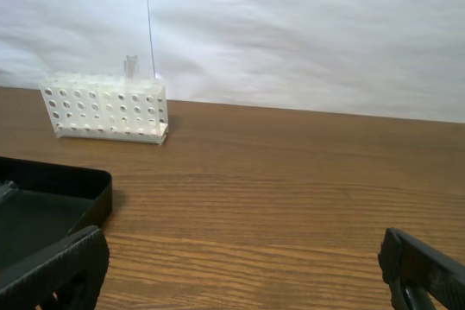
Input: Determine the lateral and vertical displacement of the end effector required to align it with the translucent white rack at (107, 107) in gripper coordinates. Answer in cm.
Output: 21.9 cm to the left, 6.6 cm down
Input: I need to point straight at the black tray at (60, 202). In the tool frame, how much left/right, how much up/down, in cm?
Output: 22.5 cm to the left, 13.5 cm down
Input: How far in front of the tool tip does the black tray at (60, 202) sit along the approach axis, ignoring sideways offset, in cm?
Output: Approx. 19.7 cm
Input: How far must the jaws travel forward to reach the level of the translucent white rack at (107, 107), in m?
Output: Approx. 0.349 m
